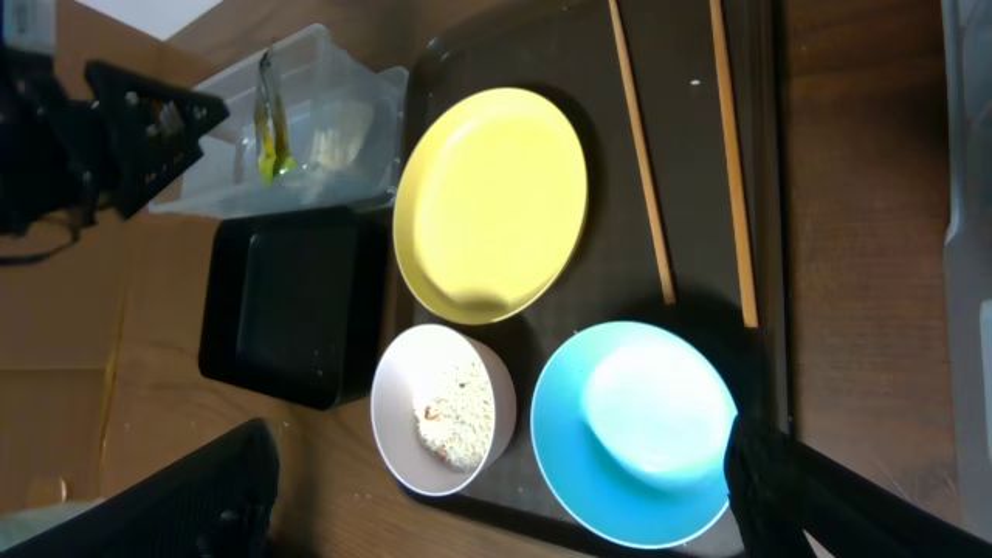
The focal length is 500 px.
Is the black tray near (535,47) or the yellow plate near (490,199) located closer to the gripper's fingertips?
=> yellow plate
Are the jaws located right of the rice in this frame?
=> yep
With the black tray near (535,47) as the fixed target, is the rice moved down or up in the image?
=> up
